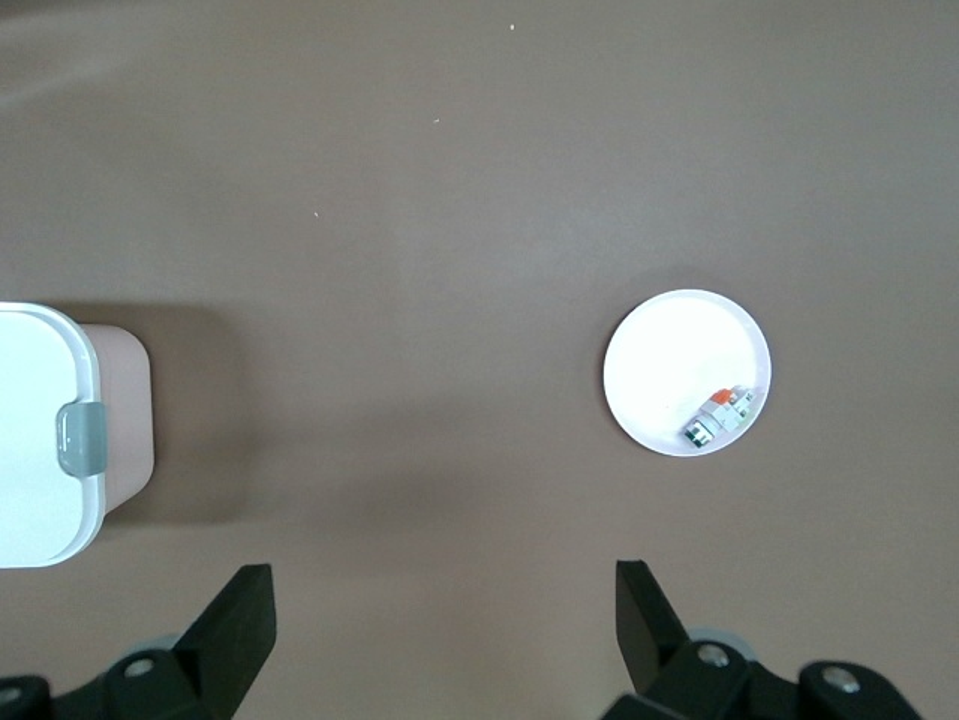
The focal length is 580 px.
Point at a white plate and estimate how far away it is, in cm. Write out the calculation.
Position in the image: (687, 345)
Edges: (604, 372), (770, 372)
Size in the image = 770 − 604 = 166 px
Physical size ≈ 18.3 cm
Distance = focal length × physical size ÷ size in the image = 580 × 18.3 ÷ 166 = 63.9 cm
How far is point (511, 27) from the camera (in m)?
0.624
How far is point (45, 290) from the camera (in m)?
0.653
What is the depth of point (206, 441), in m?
0.666
